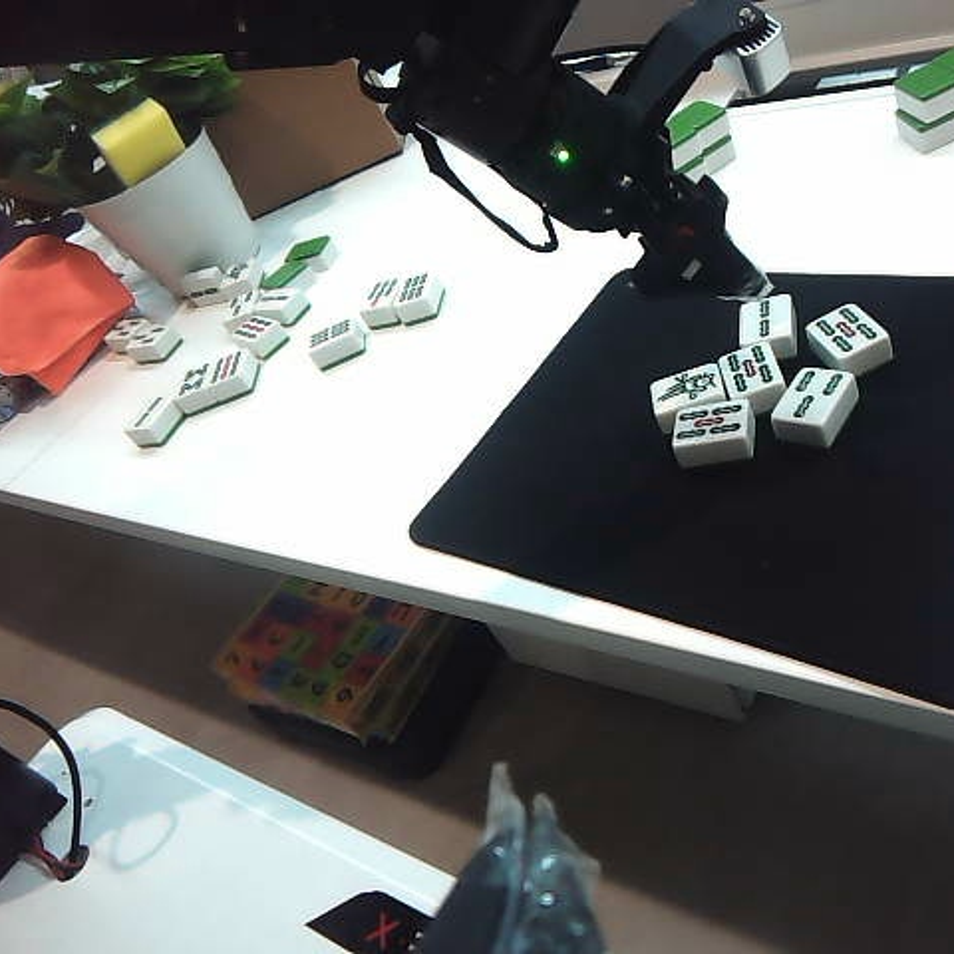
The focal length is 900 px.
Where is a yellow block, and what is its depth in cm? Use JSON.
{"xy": [138, 136], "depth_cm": 89.6}
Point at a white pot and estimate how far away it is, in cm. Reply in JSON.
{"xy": [167, 205], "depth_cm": 93.3}
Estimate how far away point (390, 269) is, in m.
0.885
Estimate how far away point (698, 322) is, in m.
0.633
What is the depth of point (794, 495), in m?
0.489
